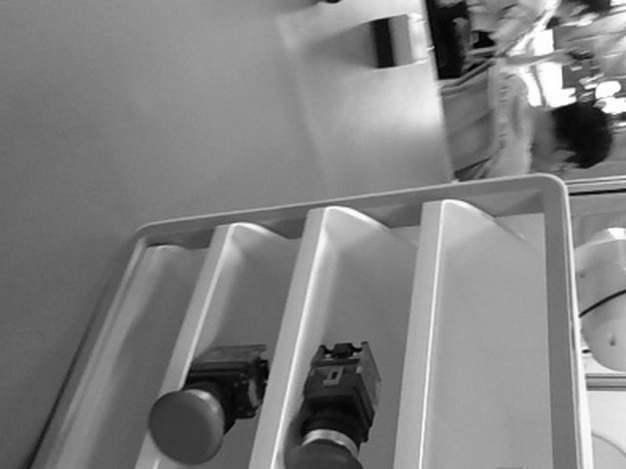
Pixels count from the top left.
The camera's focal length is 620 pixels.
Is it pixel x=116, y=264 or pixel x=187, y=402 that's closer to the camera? pixel x=187, y=402
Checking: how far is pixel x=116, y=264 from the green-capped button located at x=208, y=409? about 16.8 centimeters
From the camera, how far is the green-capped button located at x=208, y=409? about 29.4 centimeters
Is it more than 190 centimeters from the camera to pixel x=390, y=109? no
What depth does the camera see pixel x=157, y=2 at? about 48.8 centimeters
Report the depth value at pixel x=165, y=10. about 49.6 centimeters
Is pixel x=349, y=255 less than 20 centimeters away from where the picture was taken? no
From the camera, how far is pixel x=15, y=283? about 35.2 centimeters
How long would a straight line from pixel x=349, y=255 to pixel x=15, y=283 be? about 18.7 centimeters
